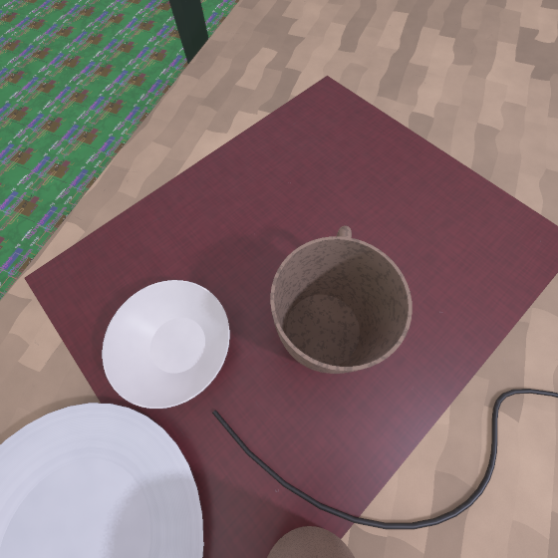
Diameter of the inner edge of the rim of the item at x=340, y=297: 9.0 centimetres
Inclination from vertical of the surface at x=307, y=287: 8 degrees
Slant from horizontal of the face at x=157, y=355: 0 degrees
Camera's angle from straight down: 22 degrees
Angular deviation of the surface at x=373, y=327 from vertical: 6 degrees
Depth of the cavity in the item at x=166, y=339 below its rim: 2.9 centimetres
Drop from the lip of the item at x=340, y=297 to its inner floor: 10.2 centimetres
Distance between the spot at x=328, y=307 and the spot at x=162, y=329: 17.0 centimetres
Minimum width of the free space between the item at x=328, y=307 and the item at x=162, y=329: 4.4 centimetres
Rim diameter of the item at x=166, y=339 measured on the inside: 11.2 centimetres
